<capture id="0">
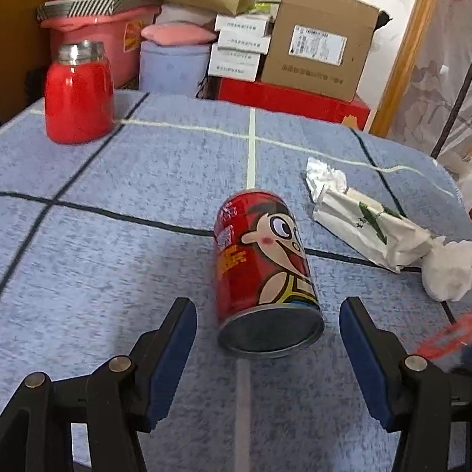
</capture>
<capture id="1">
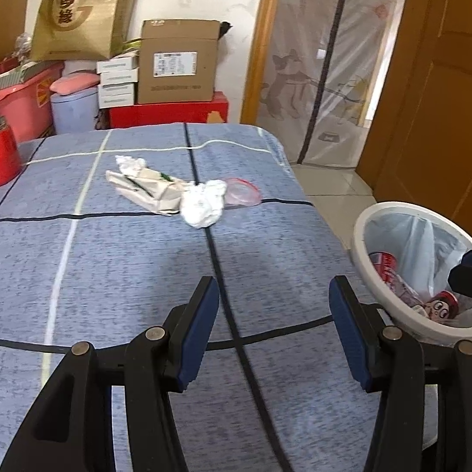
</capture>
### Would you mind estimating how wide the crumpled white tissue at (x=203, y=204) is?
4.5 centimeters

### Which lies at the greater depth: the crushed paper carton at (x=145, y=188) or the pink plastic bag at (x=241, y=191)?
The pink plastic bag

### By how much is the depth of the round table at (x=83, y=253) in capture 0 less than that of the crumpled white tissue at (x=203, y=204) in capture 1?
8.7 centimeters

